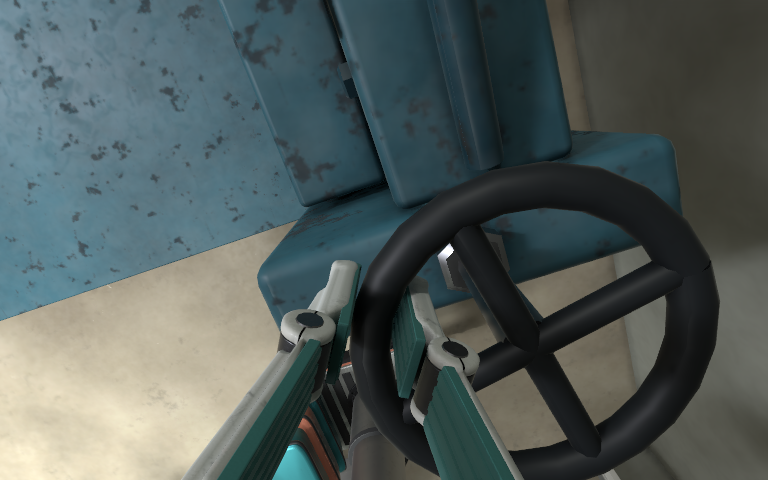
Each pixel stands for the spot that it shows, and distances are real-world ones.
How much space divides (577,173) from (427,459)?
138mm

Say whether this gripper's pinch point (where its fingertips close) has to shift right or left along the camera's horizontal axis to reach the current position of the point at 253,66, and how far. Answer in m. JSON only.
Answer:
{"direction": "left", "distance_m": 0.122}

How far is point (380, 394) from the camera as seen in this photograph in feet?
0.548

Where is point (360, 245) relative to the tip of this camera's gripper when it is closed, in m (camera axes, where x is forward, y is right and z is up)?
(0.114, -0.013, 0.025)

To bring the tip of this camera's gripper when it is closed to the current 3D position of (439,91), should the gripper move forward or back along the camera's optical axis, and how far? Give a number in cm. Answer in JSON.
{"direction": "forward", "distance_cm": 10.2}

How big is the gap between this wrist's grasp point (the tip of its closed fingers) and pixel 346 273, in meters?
0.020

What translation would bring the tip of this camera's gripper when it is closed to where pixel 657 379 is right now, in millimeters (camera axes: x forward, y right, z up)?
(5, 126, -33)

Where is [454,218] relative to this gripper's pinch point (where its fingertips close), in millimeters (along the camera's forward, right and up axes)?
(-25, 30, 37)

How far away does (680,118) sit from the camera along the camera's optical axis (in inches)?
42.50

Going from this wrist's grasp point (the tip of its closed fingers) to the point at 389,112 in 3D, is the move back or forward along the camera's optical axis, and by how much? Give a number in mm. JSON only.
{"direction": "forward", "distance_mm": 105}

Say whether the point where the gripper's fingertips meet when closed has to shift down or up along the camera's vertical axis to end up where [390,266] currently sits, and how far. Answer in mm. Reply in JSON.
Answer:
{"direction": "up", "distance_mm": 19}

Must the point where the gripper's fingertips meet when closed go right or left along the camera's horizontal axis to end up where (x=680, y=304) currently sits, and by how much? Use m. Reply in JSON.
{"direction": "right", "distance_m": 0.126}

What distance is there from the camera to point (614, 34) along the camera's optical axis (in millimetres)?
1236

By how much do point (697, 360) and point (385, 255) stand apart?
0.139 metres

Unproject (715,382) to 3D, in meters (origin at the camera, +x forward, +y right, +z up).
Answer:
(1.302, 1.103, -0.474)

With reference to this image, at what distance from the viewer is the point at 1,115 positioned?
73.3 centimetres

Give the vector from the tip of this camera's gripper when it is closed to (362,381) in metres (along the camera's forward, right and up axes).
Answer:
(-0.004, -0.005, -0.031)

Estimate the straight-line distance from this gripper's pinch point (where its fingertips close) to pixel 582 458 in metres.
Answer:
0.120

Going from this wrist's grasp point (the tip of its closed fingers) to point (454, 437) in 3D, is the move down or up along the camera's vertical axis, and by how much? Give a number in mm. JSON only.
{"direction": "down", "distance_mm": 22}

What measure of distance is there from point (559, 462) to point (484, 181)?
13.9 centimetres
